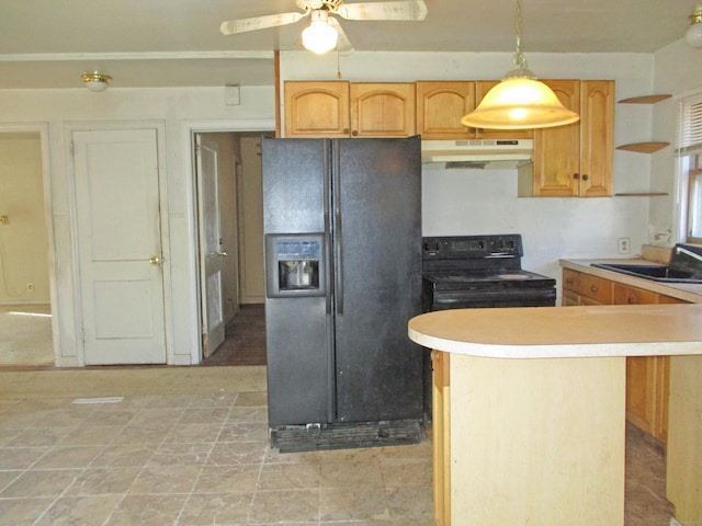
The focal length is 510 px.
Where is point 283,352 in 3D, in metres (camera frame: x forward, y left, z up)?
(2.79, 0.37, -0.49)

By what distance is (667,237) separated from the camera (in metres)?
3.38

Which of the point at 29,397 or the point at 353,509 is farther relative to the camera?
the point at 29,397

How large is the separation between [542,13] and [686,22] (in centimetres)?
88

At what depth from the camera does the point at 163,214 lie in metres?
4.27

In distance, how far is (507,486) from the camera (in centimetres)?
171

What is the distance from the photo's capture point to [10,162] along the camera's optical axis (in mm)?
7105

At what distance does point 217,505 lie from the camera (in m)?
2.25

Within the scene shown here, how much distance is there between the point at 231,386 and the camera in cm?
380

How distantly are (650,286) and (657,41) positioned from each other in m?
1.74

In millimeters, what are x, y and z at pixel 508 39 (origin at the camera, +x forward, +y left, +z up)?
(3199, -994, 1410)

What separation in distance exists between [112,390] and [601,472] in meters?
3.31

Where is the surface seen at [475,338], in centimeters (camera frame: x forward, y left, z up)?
(159, -39, -24)

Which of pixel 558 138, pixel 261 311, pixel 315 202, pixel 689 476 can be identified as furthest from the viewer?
pixel 261 311

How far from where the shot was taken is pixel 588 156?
3312 mm

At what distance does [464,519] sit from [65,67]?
376 centimetres

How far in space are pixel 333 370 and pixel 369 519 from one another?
84cm

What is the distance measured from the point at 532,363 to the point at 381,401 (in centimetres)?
131

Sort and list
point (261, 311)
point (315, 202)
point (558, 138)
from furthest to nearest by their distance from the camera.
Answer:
point (261, 311) → point (558, 138) → point (315, 202)

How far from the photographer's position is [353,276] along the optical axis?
110 inches

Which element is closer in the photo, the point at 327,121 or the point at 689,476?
the point at 689,476

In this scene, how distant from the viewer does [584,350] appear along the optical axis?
1504mm
